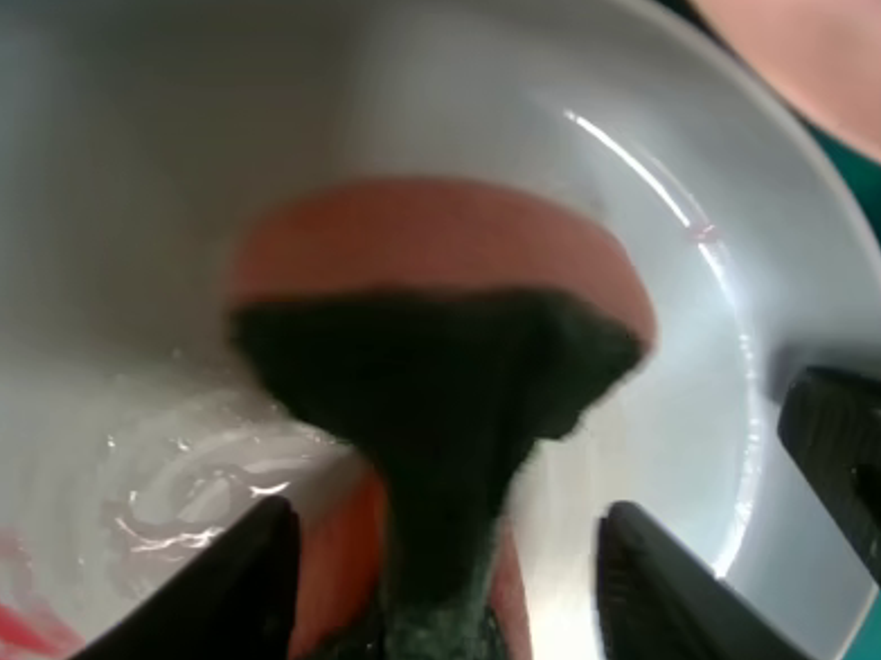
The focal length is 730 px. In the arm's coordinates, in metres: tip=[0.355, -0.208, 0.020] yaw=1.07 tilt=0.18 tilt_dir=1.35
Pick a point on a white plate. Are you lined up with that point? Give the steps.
White plate: pixel (52, 70)
Spot straight below the gripper: (429, 483)
Offset right in the picture ≈ -0.042 m
Offset up in the picture ≈ 0.057 m
Picture right, in the arm's axes = (cos(yaw), sin(yaw)) = (cos(1.07), sin(1.07)) = (0.480, 0.877)
Picture up, in the arm's axes = (-sin(yaw), cos(yaw)) = (-0.877, 0.480)
Move = offset right × picture right + offset up × picture up = -0.042 × (0.480, 0.877) + 0.057 × (-0.877, 0.480) = (-0.070, -0.009) m
Goal = tip + move = (0.355, -0.208) + (-0.070, -0.009) = (0.285, -0.217) m
Distance to move = √((-0.070)² + (-0.009)²) = 0.071 m
Lined up (within 0.02 m)? 0.071 ≥ 0.02, so no
